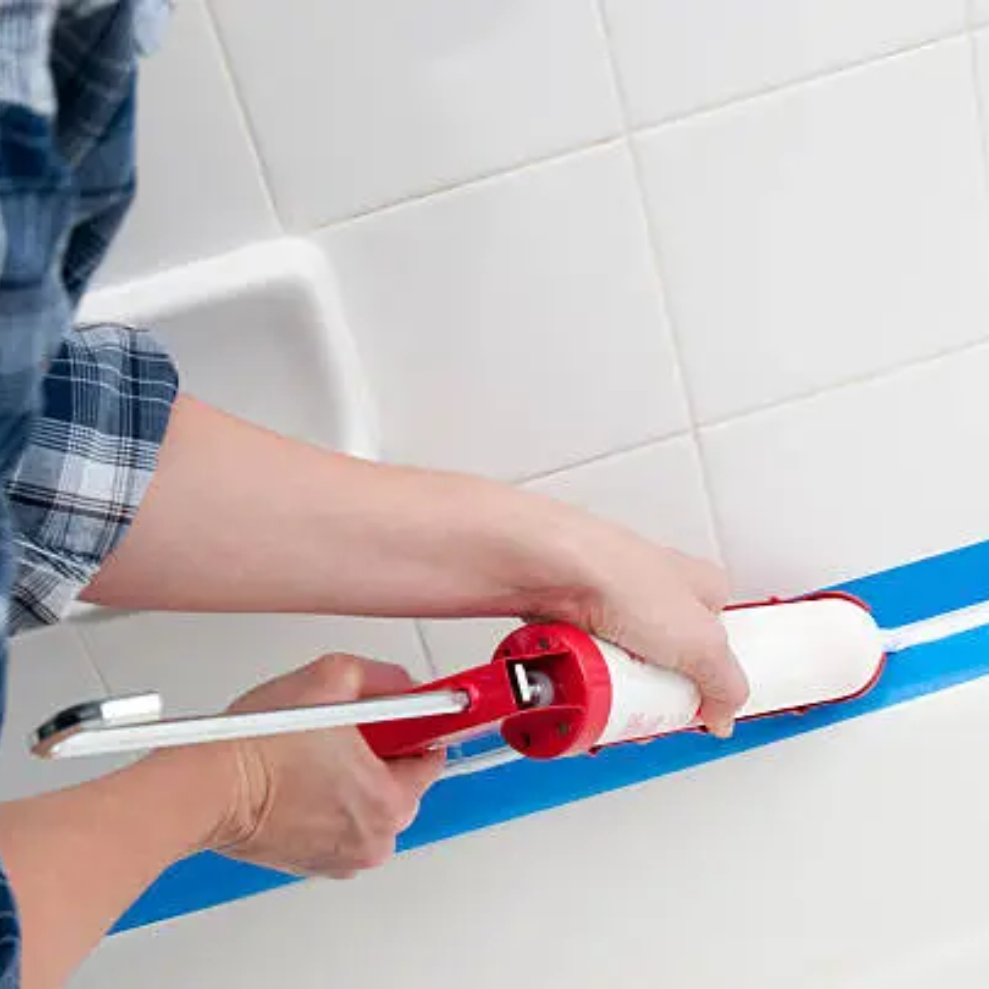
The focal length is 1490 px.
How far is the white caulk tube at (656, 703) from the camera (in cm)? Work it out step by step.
Edges: (507, 720), (881, 673)
True size ≈ 19.9 cm
Apparent size = √((881 − 507)² + (720 − 673)²) = 377 px
Distance = focal length × true size / apparent size = 1490 × 19.9 / 377 = 78.6 cm
